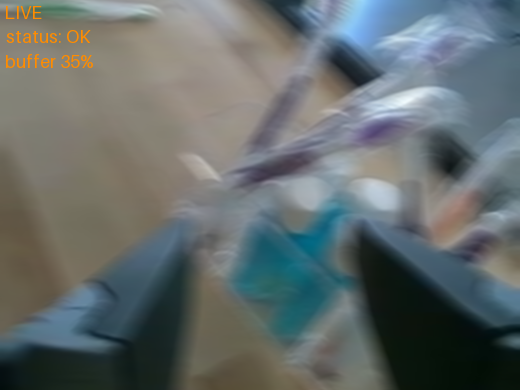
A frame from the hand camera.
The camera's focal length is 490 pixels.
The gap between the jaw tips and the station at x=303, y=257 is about 0.137 m.
